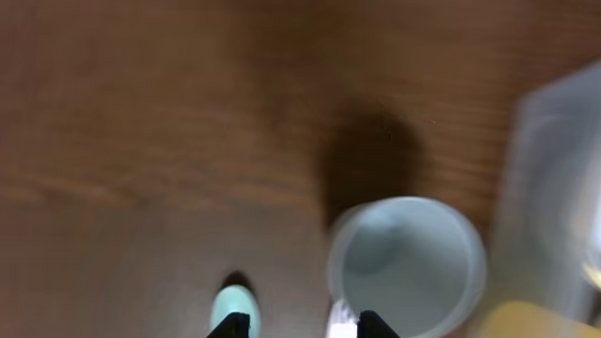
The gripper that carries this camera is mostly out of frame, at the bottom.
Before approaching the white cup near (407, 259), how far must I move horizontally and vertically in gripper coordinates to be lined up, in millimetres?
81 millimeters to the right; 79 millimeters down.
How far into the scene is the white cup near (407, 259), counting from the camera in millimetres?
260 millimeters.
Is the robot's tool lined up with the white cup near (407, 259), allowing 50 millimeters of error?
No.
